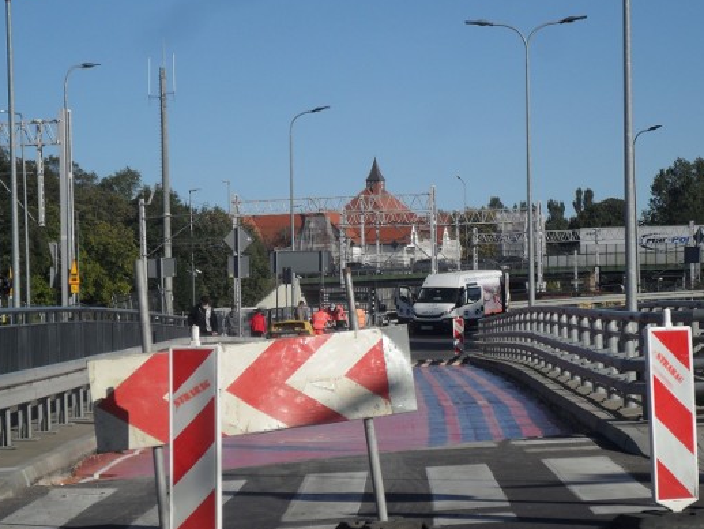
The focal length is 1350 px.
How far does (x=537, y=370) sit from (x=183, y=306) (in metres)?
56.6

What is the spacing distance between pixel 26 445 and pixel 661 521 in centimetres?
715

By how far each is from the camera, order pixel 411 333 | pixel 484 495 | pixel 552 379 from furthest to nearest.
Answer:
pixel 411 333, pixel 552 379, pixel 484 495

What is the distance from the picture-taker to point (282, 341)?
26.7 feet

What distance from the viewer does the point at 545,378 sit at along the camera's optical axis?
21.8 m

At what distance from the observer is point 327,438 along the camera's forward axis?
50.2 feet

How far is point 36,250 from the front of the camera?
69097mm

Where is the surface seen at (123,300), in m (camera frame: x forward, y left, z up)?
(43.26, 7.33, -1.16)

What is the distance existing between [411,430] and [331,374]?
773cm

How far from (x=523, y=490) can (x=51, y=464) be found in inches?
178

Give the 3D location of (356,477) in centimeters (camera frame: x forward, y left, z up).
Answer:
(1124, -3, -178)

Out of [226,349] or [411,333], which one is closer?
[226,349]

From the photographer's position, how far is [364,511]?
940 centimetres

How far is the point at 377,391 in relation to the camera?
8.20 m

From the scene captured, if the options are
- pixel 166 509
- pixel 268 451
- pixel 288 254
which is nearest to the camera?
pixel 166 509

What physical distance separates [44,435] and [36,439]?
1.26 feet

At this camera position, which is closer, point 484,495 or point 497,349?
point 484,495

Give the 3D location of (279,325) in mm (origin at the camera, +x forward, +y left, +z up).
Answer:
(45609, 2443, -2052)

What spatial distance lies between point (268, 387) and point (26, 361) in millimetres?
8247

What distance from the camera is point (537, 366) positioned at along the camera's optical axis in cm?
2589

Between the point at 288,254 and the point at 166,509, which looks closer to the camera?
the point at 166,509

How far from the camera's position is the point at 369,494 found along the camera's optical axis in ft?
33.6

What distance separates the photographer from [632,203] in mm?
22731
